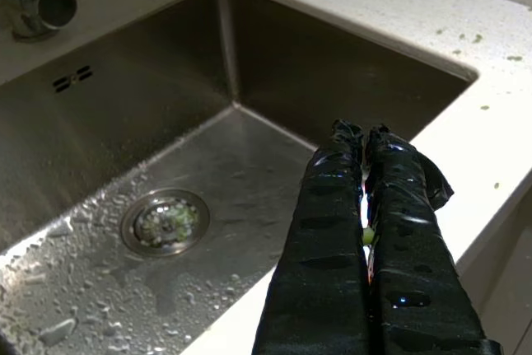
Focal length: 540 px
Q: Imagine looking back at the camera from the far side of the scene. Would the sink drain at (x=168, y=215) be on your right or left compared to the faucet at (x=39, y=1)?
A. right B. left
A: B.
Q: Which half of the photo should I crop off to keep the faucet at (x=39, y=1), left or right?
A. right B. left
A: A.
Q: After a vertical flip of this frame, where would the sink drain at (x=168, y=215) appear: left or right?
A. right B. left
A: B.
